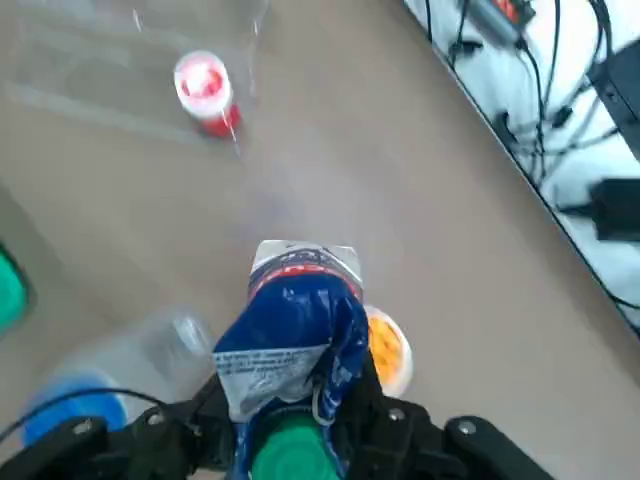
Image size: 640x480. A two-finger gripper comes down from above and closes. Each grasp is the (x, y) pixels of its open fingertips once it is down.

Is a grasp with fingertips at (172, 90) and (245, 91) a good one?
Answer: Yes

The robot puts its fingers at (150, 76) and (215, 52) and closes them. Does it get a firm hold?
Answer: No

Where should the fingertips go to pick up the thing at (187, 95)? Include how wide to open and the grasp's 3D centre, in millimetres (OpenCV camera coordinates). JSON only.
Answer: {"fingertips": [[178, 112], [239, 77]], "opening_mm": 77, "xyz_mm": [-125, -164, 422]}

